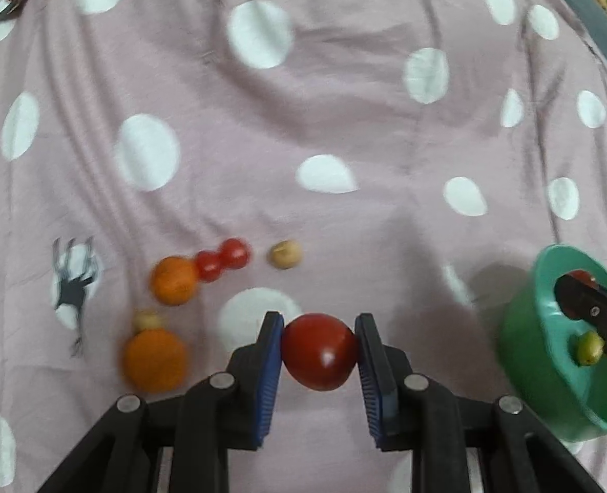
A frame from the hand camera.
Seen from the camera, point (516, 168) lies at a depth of 404 millimeters.
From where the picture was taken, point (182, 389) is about 202 millimeters away.
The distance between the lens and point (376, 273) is 283 millimeters.
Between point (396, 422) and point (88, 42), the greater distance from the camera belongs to point (88, 42).
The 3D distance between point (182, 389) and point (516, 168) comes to 524 millimeters.
